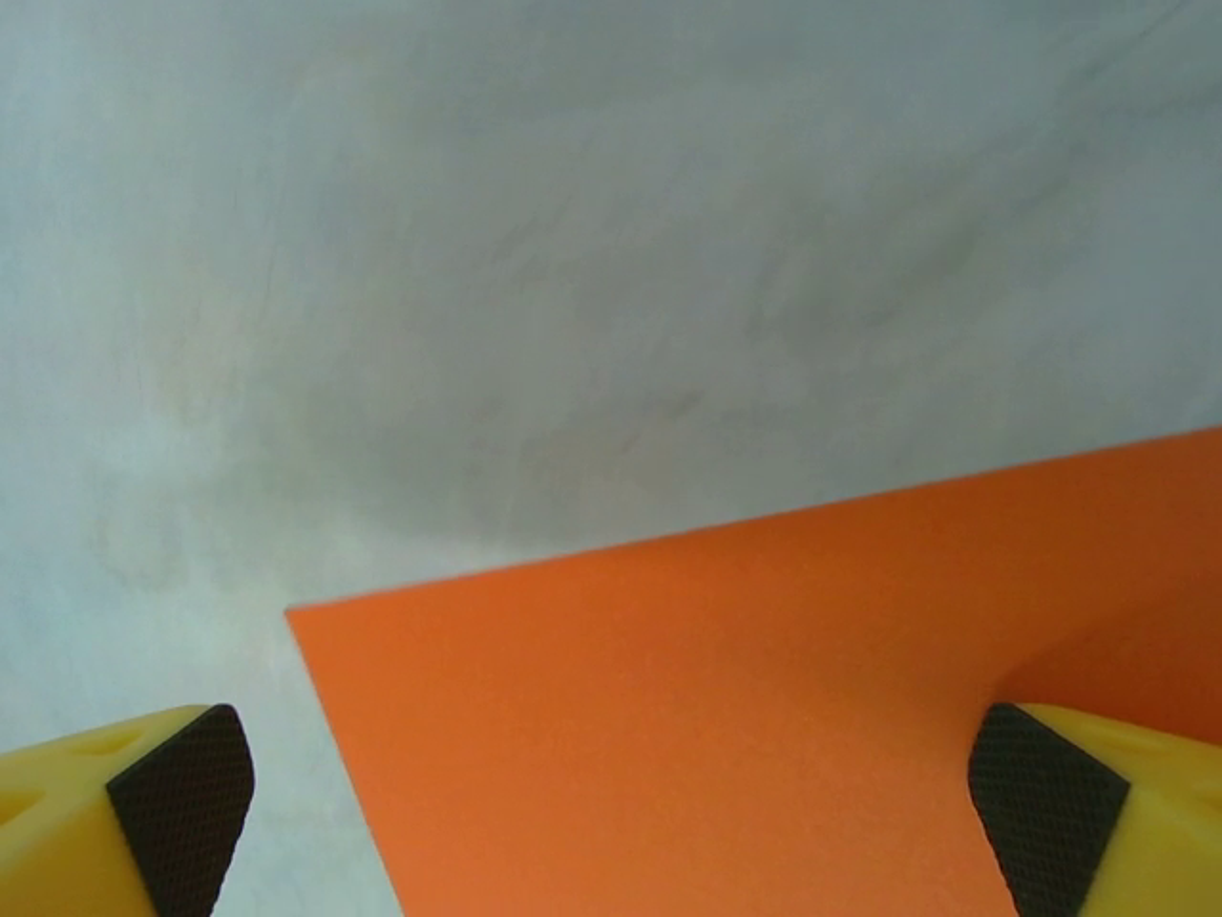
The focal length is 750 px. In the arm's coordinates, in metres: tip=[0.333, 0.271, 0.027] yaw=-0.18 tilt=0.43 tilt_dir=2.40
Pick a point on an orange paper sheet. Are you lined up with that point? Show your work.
Orange paper sheet: pixel (715, 721)
Where the gripper would land: (656, 677)
Offset right in the picture ~ 0.008 m
Offset up in the picture ~ -0.006 m
Picture right, in the arm's axes = (cos(yaw), sin(yaw)) = (cos(-0.18), sin(-0.18)) = (0.984, -0.179)
Picture up, in the arm's axes = (-sin(yaw), cos(yaw)) = (0.179, 0.984)
Move = offset right * picture right + offset up * picture up = 0.008 * (0.984, -0.179) + (-0.006) * (0.179, 0.984) = (0.007, -0.007) m
Goal = tip + move = (0.333, 0.271) + (0.007, -0.007) = (0.340, 0.264) m
Length of the move = sqrt(0.007**2 + (-0.007)**2) = 0.010 m
Lined up (within 0.02 m)? 0.010 < 0.02, so yes
